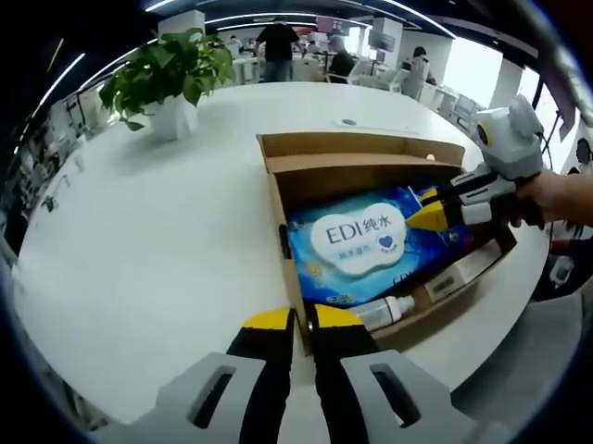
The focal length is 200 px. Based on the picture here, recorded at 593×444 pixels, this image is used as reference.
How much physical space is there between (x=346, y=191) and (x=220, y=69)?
0.462m

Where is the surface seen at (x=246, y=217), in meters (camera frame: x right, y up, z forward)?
(-0.077, 0.003, 0.257)

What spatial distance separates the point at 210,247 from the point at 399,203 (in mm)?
240

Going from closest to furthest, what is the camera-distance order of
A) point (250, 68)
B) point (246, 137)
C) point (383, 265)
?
point (383, 265)
point (246, 137)
point (250, 68)

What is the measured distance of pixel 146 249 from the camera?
211 mm

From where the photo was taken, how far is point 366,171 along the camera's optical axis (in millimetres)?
203

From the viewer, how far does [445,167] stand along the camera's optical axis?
8.80 inches

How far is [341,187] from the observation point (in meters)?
0.211

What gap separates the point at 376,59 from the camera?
2.531 m

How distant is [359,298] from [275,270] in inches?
3.79

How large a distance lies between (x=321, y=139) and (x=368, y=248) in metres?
0.215

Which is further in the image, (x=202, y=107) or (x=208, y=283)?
(x=202, y=107)

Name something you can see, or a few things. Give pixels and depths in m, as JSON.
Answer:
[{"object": "potted plant", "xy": [172, 79], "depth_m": 0.262}, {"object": "open brown shoe box", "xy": [362, 148], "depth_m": 0.341}, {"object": "small bottle", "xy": [385, 310], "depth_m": 0.157}, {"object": "white table", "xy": [139, 240], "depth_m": 0.219}]

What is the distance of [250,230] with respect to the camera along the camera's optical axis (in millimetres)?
244

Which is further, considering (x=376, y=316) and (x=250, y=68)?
(x=250, y=68)

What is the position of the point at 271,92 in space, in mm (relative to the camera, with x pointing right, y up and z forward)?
(-129, 514, 662)

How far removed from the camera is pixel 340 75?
2.061 m

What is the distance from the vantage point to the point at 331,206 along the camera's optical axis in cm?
21.8
